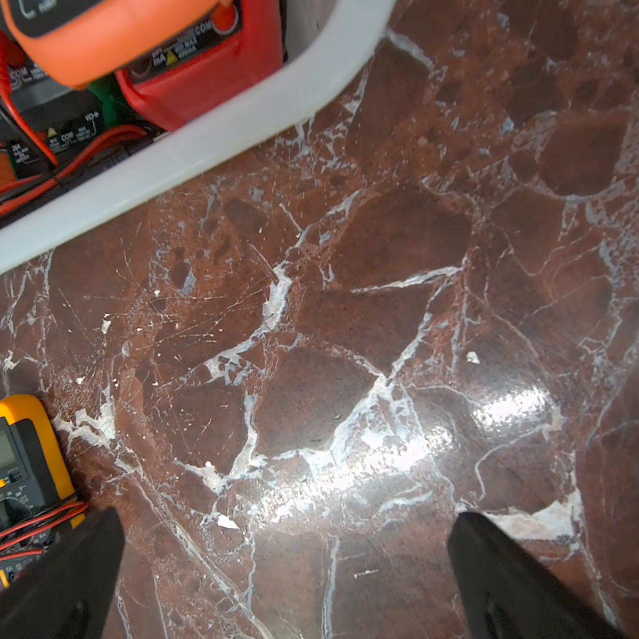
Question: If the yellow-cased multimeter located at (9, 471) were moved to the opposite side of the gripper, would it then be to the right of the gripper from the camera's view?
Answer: yes

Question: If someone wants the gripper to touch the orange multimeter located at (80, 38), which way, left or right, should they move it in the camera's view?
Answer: left

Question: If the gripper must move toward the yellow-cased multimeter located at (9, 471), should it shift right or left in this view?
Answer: left

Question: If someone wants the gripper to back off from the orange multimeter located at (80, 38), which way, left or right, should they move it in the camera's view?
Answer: right

